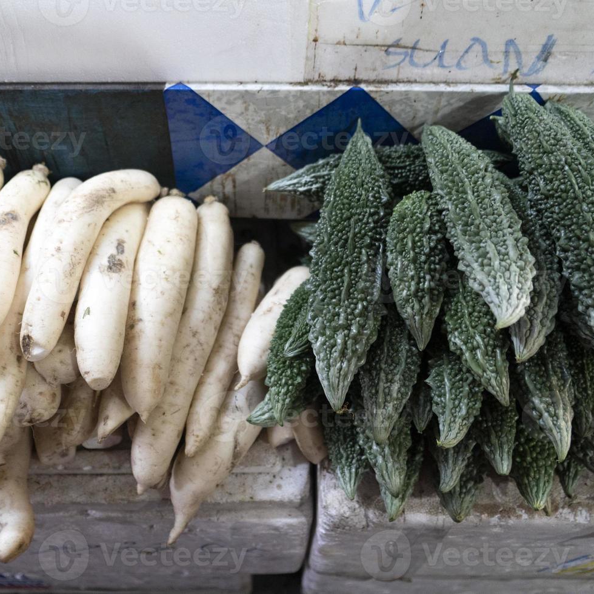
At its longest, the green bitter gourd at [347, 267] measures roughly 22.7 cm.
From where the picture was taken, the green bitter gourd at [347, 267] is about 49.1 cm away.
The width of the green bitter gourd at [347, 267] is 5.6 cm.
